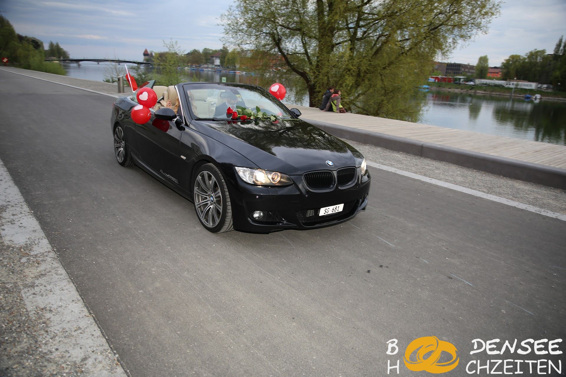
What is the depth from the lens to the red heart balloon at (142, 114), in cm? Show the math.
Edge pixels: (130, 114), (151, 114)
True span parallel to the image plane ≈ 27.9 cm
Span in pixels = 151 − 130 = 21 px
Focal length ≈ 410 px
Distance from the camera = focal length × true span ÷ span in pixels = 410 × 27.9 ÷ 21 = 544.7 cm
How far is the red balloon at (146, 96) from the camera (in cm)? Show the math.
Edge pixels: (136, 97), (157, 97)
True span parallel to the image plane ≈ 30.0 cm
Span in pixels = 157 − 136 = 21 px
Distance from the camera = focal length × true span ÷ span in pixels = 410 × 30.0 ÷ 21 = 585.7 cm
